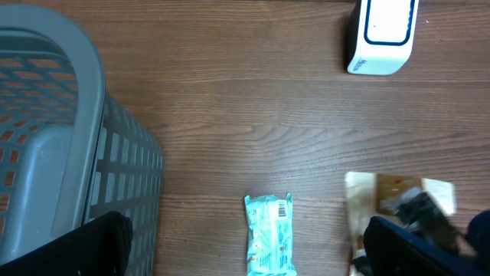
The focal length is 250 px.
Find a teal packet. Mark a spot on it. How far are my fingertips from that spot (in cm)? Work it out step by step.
Where the fingertips would meet: at (243, 227), depth ≈ 9.5 cm
Teal packet: at (269, 208), depth ≈ 39.4 cm
Forward = object depth - fingertip depth = 39.4 - 9.5 = 29.9 cm
Right of the fingertips ≈ 3.8 cm
Down from the fingertips ≈ 7.5 cm
Distance = √(forward² + right² + down²) = √(29.9² + 3.8² + 7.5²) = 31.1 cm
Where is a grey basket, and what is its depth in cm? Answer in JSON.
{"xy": [82, 159], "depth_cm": 15.2}
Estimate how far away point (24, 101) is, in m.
0.310
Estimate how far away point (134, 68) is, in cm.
46.3
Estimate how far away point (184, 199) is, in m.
0.419
